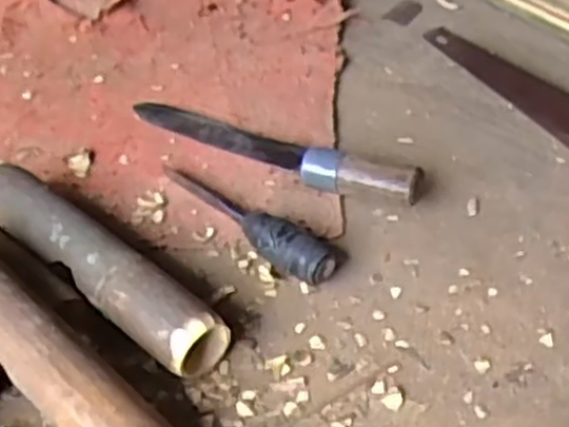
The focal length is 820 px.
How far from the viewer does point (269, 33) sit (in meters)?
0.945

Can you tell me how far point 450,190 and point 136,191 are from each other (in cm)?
28.6

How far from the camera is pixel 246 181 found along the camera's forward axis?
2.479 ft

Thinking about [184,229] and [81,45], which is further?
[81,45]

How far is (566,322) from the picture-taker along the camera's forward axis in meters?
0.634

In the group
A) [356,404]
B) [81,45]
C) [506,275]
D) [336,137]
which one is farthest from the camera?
[81,45]

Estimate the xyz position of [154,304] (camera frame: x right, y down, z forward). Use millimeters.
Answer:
(-94, 66, 604)

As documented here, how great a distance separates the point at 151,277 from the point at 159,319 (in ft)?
0.133

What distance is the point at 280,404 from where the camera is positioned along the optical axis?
59.7 centimetres

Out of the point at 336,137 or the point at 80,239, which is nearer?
the point at 80,239

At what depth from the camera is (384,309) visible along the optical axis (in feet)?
2.148

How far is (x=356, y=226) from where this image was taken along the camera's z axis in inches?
28.49

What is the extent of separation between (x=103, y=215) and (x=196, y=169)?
0.093 metres

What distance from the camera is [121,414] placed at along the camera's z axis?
533 millimetres

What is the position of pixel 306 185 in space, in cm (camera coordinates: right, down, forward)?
(2.0, -2.6, 74.4)

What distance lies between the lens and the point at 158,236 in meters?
0.725

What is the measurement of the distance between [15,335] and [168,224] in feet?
0.644

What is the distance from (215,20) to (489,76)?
330mm

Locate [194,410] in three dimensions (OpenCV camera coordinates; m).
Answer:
(-0.064, 0.142, 0.595)

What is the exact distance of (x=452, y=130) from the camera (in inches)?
31.94

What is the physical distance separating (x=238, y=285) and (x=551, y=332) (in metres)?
0.255

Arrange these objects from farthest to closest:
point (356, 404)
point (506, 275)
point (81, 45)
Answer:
point (81, 45) → point (506, 275) → point (356, 404)

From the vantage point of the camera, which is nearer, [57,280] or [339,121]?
[57,280]
